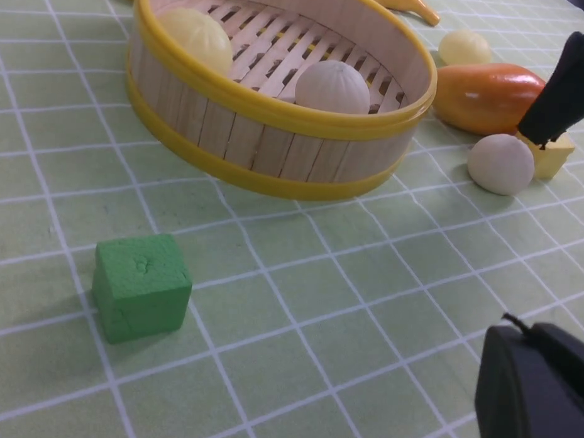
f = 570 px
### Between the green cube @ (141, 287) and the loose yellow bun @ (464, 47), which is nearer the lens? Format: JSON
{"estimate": "green cube"}

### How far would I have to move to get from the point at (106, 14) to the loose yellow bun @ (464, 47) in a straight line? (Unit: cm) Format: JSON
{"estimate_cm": 34.4}

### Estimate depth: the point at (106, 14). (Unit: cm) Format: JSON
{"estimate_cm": 46.3}

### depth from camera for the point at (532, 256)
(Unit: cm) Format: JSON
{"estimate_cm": 40.8}

